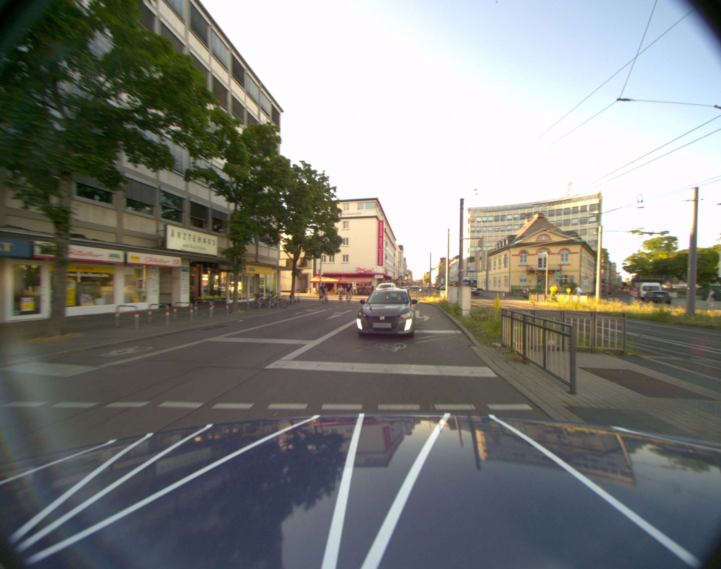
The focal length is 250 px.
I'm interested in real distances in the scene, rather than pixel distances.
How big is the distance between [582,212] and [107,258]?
93.6 m

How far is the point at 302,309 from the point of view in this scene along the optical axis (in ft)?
59.4

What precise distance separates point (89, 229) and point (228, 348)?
10.2 meters

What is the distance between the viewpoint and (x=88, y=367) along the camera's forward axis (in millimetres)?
5431

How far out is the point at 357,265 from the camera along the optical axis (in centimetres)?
4235

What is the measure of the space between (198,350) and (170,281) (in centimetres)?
1171

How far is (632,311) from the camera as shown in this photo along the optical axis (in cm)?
1474

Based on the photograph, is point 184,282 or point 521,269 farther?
point 521,269

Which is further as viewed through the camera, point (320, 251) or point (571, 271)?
point (571, 271)

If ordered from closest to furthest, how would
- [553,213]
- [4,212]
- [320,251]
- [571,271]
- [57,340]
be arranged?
1. [57,340]
2. [4,212]
3. [320,251]
4. [571,271]
5. [553,213]

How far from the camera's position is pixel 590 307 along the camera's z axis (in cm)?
1777

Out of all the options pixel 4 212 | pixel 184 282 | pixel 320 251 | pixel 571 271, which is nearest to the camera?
pixel 4 212

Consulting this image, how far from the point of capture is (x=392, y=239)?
2709 inches

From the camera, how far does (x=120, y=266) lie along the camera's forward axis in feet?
35.8

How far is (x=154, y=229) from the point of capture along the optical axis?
544 inches

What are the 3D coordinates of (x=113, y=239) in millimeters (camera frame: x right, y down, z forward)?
(-11794, -2279, 12023)

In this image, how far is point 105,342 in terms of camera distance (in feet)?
24.4

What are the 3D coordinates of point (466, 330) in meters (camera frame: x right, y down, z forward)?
(3.64, 1.51, 8.82)

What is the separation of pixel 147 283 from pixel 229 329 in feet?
23.1

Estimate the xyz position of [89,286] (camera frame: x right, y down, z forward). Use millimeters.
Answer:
(-12471, -17, 11601)

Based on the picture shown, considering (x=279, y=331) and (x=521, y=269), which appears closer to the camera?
(x=279, y=331)

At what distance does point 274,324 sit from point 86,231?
9.02 m

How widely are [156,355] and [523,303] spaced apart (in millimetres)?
26240
